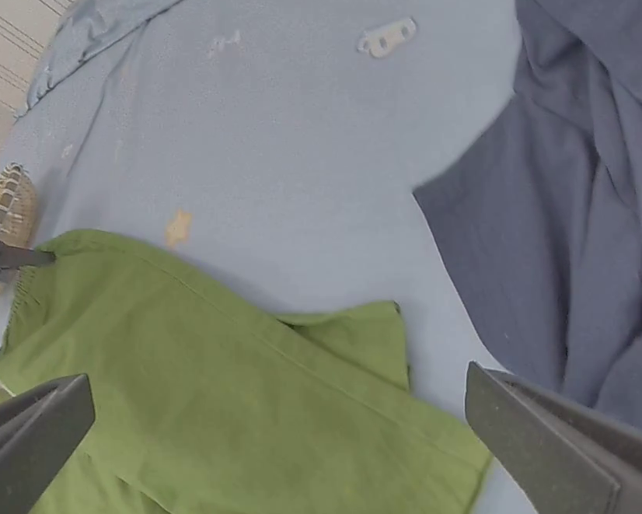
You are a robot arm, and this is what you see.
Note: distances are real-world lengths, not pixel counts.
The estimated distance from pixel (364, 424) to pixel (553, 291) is 10.4 centimeters.
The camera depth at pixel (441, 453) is 16.8 centimeters.
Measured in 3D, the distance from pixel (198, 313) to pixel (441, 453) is 16.6 centimeters.
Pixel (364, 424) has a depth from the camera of 19.2 centimeters.
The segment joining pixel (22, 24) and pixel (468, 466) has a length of 205.6 centimeters.
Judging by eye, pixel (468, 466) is 15.9 centimeters from the camera.
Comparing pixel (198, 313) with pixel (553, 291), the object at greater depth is pixel (198, 313).
